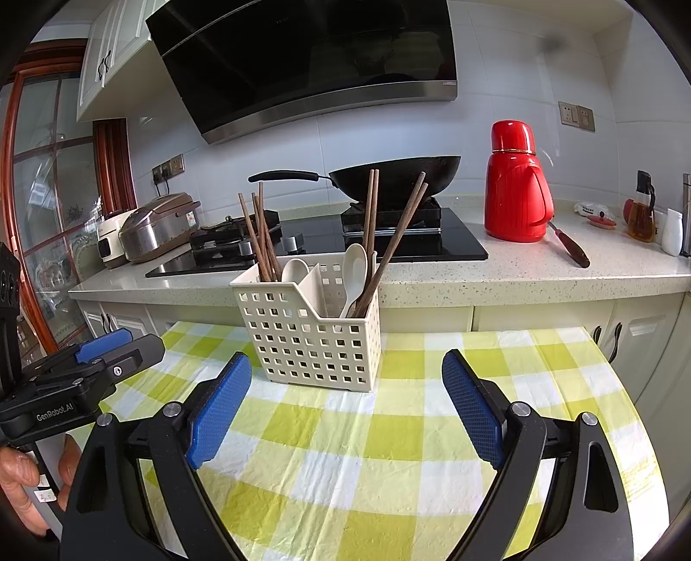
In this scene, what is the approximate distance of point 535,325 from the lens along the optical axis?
0.340 m

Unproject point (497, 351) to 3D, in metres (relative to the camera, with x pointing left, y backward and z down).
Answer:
(-0.209, -0.321, 0.092)

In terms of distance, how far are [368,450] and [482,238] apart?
16.91 inches

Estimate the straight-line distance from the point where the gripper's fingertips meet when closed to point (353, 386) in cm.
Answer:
18.6

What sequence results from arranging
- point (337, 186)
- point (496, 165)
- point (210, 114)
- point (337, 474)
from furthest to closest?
point (210, 114), point (337, 186), point (496, 165), point (337, 474)

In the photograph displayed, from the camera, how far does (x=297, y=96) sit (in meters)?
0.673

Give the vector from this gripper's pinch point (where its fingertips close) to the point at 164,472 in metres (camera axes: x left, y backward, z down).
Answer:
(0.047, 0.087, 0.011)

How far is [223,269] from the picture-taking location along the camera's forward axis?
0.504 metres

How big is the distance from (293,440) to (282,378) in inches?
3.65

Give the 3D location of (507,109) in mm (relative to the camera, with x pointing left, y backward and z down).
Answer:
(-537, -630, -590)

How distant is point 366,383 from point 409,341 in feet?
0.380

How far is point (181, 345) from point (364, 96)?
816mm

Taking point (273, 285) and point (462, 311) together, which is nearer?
point (273, 285)

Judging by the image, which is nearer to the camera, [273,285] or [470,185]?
[273,285]

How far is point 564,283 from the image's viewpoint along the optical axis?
0.916ft

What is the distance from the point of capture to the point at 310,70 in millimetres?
597

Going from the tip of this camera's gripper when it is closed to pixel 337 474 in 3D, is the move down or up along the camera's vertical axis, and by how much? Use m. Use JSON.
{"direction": "down", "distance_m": 0.140}

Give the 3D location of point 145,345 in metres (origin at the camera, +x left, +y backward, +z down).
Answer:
(0.124, -0.126, 0.037)

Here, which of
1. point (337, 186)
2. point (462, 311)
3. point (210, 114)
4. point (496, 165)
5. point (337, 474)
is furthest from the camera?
point (210, 114)

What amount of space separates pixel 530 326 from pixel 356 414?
297 millimetres

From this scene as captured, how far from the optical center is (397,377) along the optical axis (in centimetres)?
31.4

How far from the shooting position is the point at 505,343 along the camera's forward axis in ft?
1.091

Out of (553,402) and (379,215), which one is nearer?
(553,402)

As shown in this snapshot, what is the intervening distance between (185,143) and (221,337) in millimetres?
1031

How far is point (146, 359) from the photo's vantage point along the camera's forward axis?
4.91 inches

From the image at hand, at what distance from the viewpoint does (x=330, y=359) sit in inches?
11.15

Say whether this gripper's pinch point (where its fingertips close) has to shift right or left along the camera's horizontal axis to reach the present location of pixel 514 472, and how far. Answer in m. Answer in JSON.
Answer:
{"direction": "right", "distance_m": 0.038}
